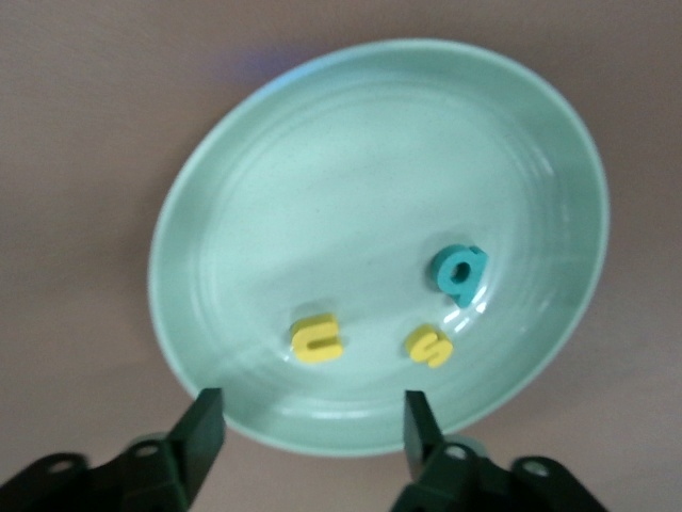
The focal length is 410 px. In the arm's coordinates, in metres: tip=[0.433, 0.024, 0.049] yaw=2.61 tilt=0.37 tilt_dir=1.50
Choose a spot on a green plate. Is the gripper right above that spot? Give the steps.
Green plate: pixel (533, 139)
Where the gripper would land: (304, 341)
Offset right in the image ~ 0.099 m
Offset up in the image ~ 0.094 m
Image right, in the arm's axes = (cos(yaw), sin(yaw)) = (cos(2.61), sin(2.61)) = (-0.862, 0.507)
Image up, in the arm's axes = (-sin(yaw), cos(yaw)) = (-0.507, -0.862)
Move = offset right * image right + offset up * image up = 0.099 * (-0.862, 0.507) + 0.094 * (-0.507, -0.862) = (-0.133, -0.031) m
Goal = tip + move = (0.433, 0.024) + (-0.133, -0.031) = (0.300, -0.007) m
Length of the move = sqrt((-0.133)**2 + (-0.031)**2) = 0.137 m
Lined up (within 0.02 m)? 0.137 >= 0.02, so no
